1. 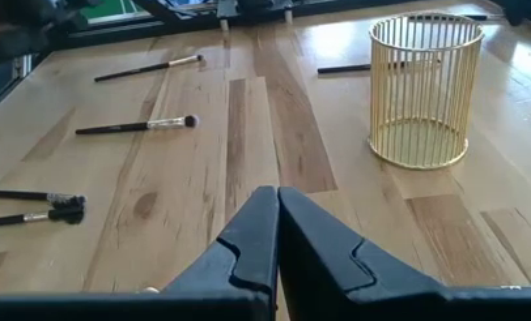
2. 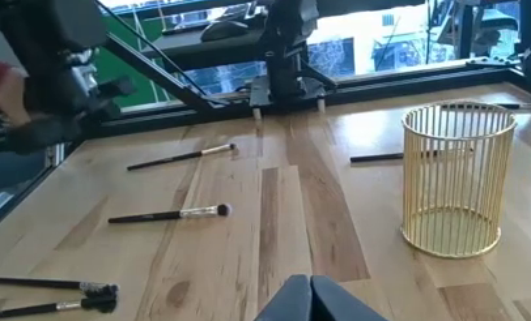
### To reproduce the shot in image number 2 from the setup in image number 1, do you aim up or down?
Up

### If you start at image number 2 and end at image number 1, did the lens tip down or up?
Down

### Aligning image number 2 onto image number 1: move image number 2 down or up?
Up

